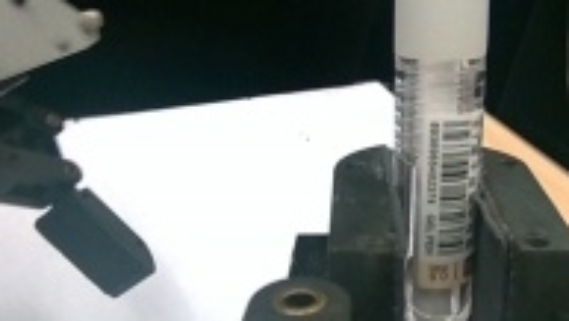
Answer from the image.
Find the distance between point [252, 172] and the camera.

~42.5 centimetres

Length of the straight line joining the pen at pixel [446, 78] and the white table at pixel [216, 166]?

~34.6 centimetres

What's the camera depth reading for the white table at pixel [216, 166]?

~42.4 centimetres

Under 20 centimetres from the camera, point [426, 36]? True or false?

True

How far is point [290, 101] located from point [526, 313]?

~44.3 centimetres

